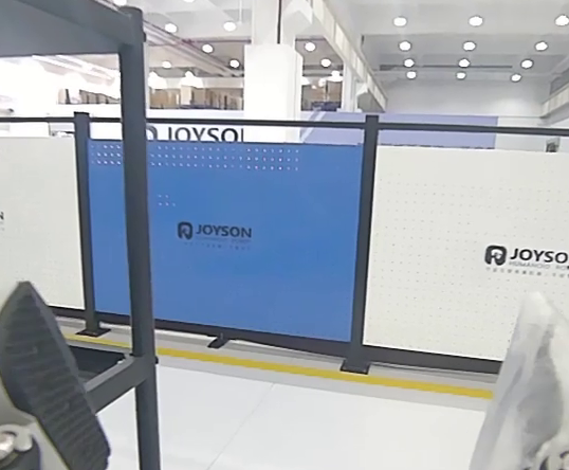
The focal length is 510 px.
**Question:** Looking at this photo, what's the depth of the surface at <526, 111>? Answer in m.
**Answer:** 7.03 m

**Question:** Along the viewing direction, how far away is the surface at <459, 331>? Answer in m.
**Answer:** 2.26 m

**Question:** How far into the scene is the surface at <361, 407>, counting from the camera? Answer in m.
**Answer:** 2.02 m

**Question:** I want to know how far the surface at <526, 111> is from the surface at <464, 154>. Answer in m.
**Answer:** 5.64 m

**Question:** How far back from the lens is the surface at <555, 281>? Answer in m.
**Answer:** 2.12 m

